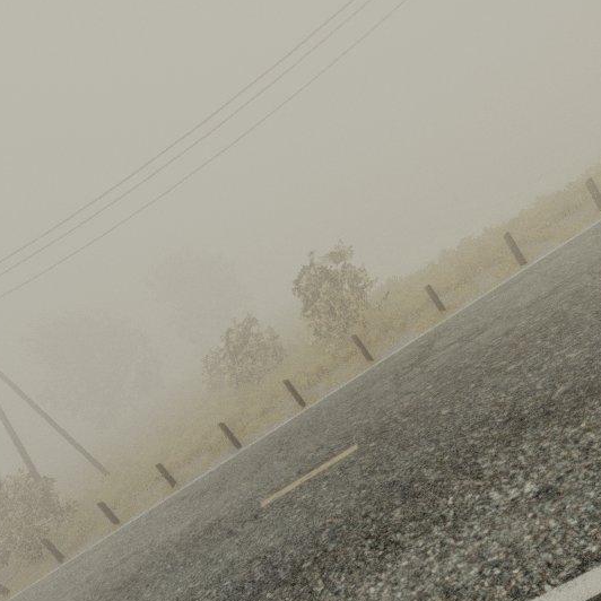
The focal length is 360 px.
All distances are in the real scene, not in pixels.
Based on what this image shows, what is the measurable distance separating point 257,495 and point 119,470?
640 inches

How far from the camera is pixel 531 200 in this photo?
18.3 meters

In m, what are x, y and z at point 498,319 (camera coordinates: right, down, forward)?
(4.26, 0.42, 7.60)

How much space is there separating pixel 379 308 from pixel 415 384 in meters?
7.74

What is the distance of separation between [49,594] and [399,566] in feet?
36.2

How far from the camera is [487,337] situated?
7.19 m

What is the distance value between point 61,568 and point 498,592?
13.6 m

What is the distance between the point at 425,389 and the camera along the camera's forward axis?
270 inches

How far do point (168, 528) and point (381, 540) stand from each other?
6482 mm

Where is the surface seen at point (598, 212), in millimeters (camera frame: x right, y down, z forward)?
(8498, -2465, 10191)

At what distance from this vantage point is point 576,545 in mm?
3042

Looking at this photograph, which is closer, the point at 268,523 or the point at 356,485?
the point at 356,485

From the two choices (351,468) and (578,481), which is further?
(351,468)

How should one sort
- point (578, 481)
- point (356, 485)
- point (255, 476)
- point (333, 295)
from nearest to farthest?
point (578, 481) → point (356, 485) → point (255, 476) → point (333, 295)

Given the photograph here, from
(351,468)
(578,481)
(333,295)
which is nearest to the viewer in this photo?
(578,481)

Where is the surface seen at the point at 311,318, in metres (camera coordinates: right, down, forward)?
(0.51, 0.83, 16.03)

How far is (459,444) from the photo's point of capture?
16.3 ft

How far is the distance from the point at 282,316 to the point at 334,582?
34748 mm

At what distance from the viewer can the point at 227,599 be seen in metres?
5.10

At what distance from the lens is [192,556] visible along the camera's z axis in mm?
6713

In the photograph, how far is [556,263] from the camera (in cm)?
837

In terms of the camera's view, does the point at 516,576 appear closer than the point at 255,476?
Yes
